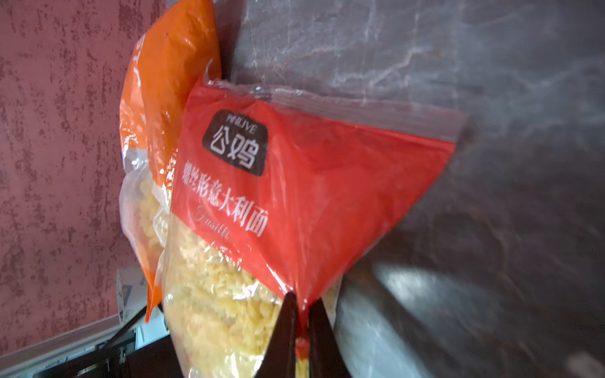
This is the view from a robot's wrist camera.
to line up with the gripper, the orange bag @ (175,53) should go in the frame to the right.
the orange bag @ (175,53) is the destination; in depth from the camera, the wide red bag @ (295,185) goes farther
If the orange bag @ (175,53) were picked up and set down at the wide red bag @ (295,185), it would have traveled across the image to the right.
Vertical direction in the photo, the orange bag @ (175,53) to the wide red bag @ (295,185): down.
